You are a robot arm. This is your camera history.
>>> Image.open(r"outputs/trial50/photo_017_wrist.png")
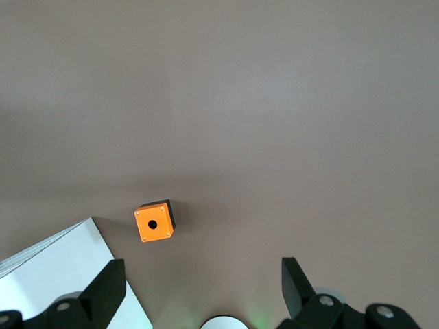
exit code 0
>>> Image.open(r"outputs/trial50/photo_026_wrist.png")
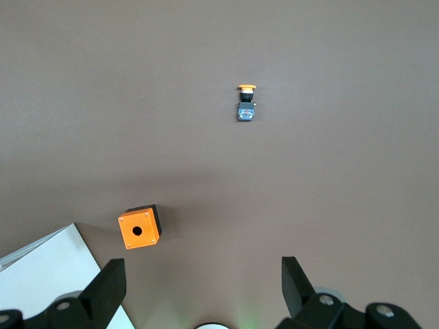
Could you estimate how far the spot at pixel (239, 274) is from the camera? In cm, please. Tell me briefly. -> That's 67.3 centimeters.
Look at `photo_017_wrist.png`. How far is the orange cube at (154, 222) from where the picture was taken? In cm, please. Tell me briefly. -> Somewhere near 63.0 centimeters.
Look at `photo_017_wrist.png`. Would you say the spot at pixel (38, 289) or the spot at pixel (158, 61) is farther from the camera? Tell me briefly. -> The farther one is the spot at pixel (158, 61).
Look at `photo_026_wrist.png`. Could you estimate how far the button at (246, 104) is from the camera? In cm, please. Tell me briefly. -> 58.8 centimeters.
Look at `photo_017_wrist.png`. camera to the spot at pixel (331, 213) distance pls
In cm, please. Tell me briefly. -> I'd say 66.3 centimeters.
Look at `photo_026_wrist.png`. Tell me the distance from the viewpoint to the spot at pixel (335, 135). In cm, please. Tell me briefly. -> The depth is 62.0 centimeters.
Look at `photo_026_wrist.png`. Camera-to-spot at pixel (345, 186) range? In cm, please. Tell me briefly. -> 63.7 centimeters from the camera.
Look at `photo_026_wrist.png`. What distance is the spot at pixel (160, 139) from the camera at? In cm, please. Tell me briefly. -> I'd say 62.5 centimeters.
